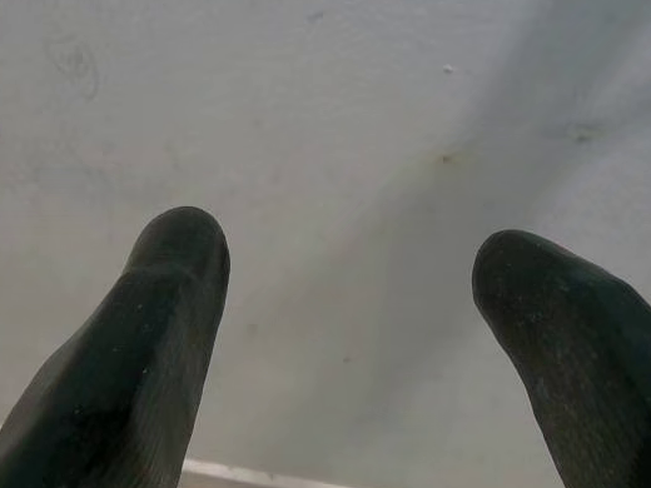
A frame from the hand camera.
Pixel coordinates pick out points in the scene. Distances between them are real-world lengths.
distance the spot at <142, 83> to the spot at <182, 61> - 3.6 centimetres
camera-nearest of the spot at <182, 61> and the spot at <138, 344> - the spot at <138, 344>
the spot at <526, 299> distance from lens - 8.7 centimetres
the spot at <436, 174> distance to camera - 32.8 centimetres
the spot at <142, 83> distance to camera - 32.2 centimetres
